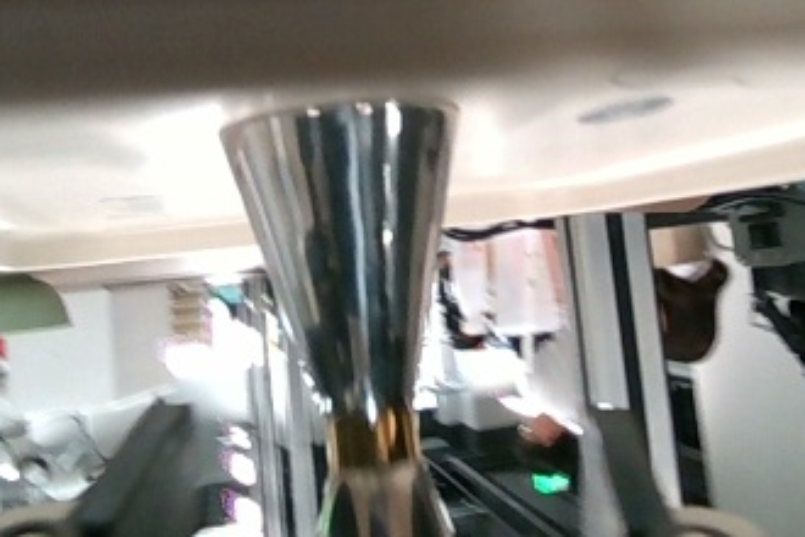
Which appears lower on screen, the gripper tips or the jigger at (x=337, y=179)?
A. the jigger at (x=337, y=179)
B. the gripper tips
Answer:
B.
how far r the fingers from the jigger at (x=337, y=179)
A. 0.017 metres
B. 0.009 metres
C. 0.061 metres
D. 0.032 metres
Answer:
C.
